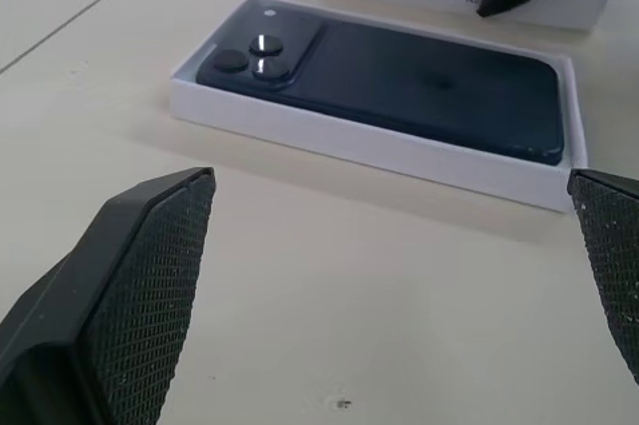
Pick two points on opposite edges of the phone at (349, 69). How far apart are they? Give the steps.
Physical size ≈ 16.3 cm
Opposite edges: (217, 41), (562, 116)
Size in pixels = √((562 - 217)² + (116 - 41)²) = 353 px
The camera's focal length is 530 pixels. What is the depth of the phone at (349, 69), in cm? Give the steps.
Depth = focal length × physical size / size in pixels = 530 × 16.3 / 353 = 24.5 cm
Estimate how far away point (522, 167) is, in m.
0.206
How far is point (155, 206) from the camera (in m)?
0.076
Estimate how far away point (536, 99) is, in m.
0.242
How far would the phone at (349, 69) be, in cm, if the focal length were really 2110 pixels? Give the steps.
Depth = focal length × physical size / size in pixels = 2110 × 16.3 / 353 = 97.4 cm
